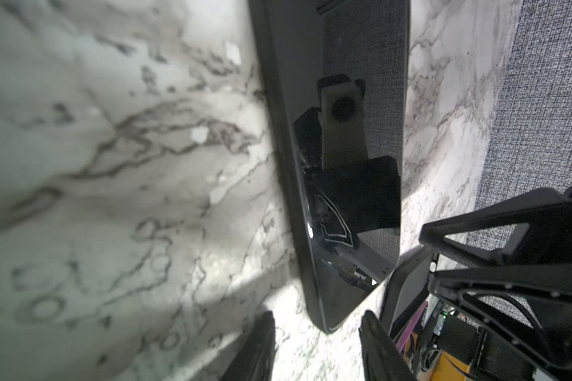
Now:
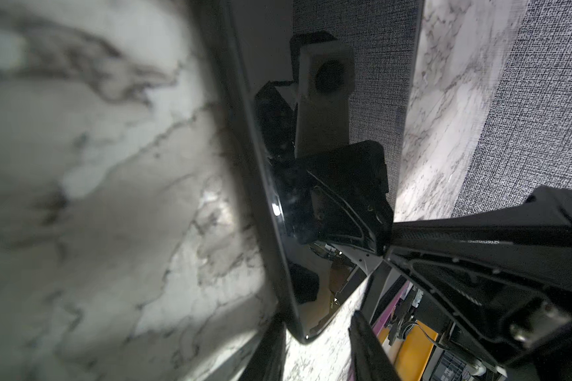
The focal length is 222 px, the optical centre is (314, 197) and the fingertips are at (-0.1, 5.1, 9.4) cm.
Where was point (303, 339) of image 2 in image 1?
[327, 329]
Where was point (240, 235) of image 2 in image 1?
[286, 235]
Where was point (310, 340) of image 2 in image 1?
[332, 331]
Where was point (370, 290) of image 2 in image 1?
[386, 307]
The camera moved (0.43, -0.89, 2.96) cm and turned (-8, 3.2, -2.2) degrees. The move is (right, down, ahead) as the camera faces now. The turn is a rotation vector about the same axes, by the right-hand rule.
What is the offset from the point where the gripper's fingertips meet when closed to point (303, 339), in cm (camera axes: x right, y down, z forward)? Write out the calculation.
Same point in image 1: (327, 329)
Lens distortion: small
Corrected for the turn = (327, 329) rotated by (8, -3.2, 2.2) degrees = (310, 290)
Shift in y = 290 − 339 = -49 px
Pixels from centre = 290 − 197 = 93 px
Depth = (focal length × move down − pixels from centre × move ahead) ÷ shift = (222 × (-0.89) − 93 × 2.96) ÷ (-49) = (-197.58 − 275.28) ÷ (-49) = -472.86 ÷ (-49) = 9.7 cm
Right of the camera ≈ -0.5 cm
Down from the camera ≈ 5.8 cm
Offset = (right, down, depth) − fingertips = (-0.5, 5.8, 9.7) − (-0.1, 5.1, 9.4) = (-0.4, 0.7, 0.3) cm
If I closed now, would that point be between the fingertips? yes
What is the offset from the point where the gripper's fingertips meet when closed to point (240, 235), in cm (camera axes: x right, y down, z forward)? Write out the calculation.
Same point in image 1: (286, 235)
Lens distortion: small
Corrected for the turn = (286, 235) rotated by (8, -3.2, 2.2) degrees = (273, 203)
Shift in x = 273 − 240 = 33 px
Pixels from centre = 273 − 314 = -41 px
Depth = (focal length × move right − pixels from centre × move ahead) ÷ shift = (222 × 0.43 − (-41) × 2.96) ÷ 33 = (95.46 − (-121.36)) ÷ 33 = 216.82 ÷ 33 = 6.6 cm
Right of the camera = (x − centre x) × depth ÷ focal length = (240 − 314) × 6.6 ÷ 222 = -2.2 cm
Down from the camera = (y − centre y) × depth ÷ focal length = (235 − 197) × 6.6 ÷ 222 = 1.1 cm
Offset = (right, down, depth) − fingertips = (-2.2, 1.1, 6.6) − (-0.1, 5.1, 9.4) = (-2.1, -4.0, -2.8) cm
If I closed now, would that point be between the fingertips? no
